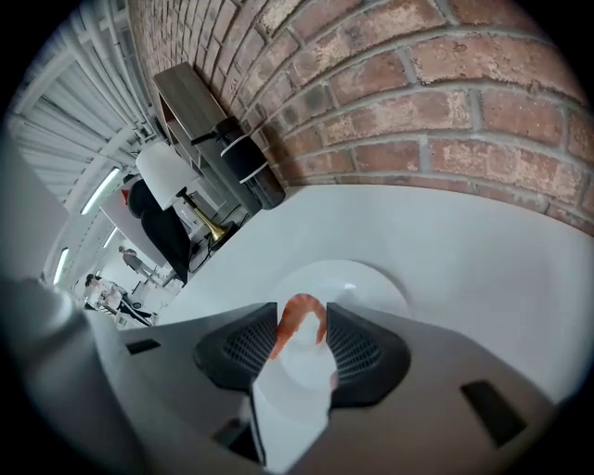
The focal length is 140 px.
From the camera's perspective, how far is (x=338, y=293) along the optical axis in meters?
0.136

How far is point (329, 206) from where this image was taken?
0.839 ft

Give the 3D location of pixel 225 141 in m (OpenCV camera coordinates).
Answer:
(-0.168, -0.217, 0.260)

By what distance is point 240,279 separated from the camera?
0.766ft

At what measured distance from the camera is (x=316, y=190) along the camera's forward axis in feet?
1.063

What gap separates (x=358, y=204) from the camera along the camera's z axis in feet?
0.714

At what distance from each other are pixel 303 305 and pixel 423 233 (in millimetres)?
154

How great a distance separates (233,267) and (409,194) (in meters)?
0.343

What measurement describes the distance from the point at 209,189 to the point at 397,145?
1159 mm

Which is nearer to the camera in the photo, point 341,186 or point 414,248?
point 414,248

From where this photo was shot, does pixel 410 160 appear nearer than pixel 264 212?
Yes

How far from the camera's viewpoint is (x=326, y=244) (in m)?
0.195

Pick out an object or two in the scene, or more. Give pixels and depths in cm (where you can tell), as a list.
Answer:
- white table [482, 268]
- round white plate [365, 279]: 12.4 cm
- black cylinder [249, 167]: 29.8 cm
- curled orange shrimp [297, 314]: 11.0 cm

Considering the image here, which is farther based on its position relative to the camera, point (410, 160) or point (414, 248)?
point (410, 160)

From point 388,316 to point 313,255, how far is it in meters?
0.128

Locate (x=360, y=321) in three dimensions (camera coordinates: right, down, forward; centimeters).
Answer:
(3.7, 5.1, 7.3)

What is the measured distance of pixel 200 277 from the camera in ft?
1.047

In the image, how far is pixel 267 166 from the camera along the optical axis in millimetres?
327
